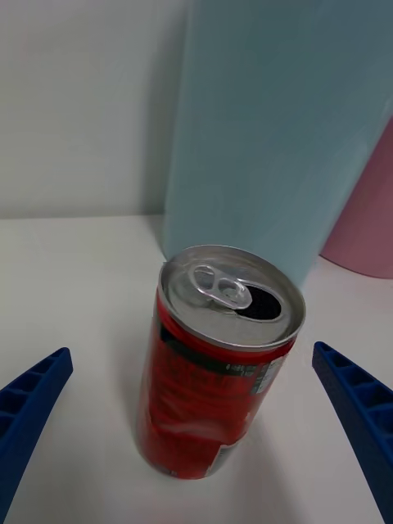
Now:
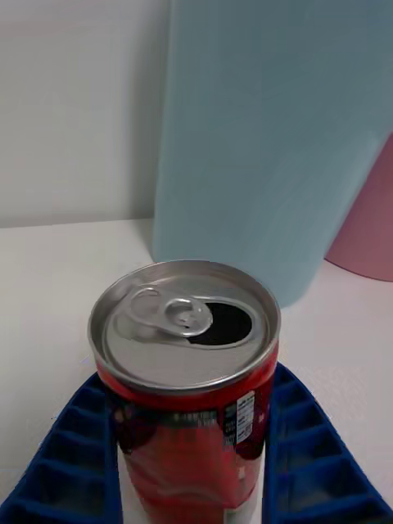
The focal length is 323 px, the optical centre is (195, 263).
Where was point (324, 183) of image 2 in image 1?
[319, 183]
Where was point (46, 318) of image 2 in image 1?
[69, 299]
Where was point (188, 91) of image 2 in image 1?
[201, 100]
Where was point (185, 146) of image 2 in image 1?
[197, 149]
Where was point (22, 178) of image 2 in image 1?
[45, 175]
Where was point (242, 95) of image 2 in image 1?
[249, 105]
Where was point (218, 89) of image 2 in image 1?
[227, 100]
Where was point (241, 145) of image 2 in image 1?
[246, 148]
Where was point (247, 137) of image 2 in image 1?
[252, 141]
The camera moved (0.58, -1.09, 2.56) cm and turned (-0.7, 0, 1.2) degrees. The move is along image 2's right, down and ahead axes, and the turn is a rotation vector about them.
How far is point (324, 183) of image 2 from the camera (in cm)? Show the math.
In image 1: (319, 183)
Lens distortion: small
Corrected for the turn = (319, 183) rotated by (0.7, 0, -1.2) degrees = (318, 176)
Parallax in y = 176 − 183 = -7 px, too small to triangulate
Depth ≈ 18.9 cm
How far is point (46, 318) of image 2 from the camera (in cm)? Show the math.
In image 1: (69, 299)
Lens distortion: small
Corrected for the turn = (69, 299) rotated by (0.7, 0, -1.2) degrees = (70, 298)
Parallax in x = 70 − 46 = 24 px
Pixels from centre = 70 − 195 = -125 px
Depth = (focal length × move right − pixels from centre × move ahead) / parallax = (323 × 0.58 − (-125) × 2.56) / 24 = (187.34 − (-320)) / 24 = 507.34 / 24 = 21.1 cm
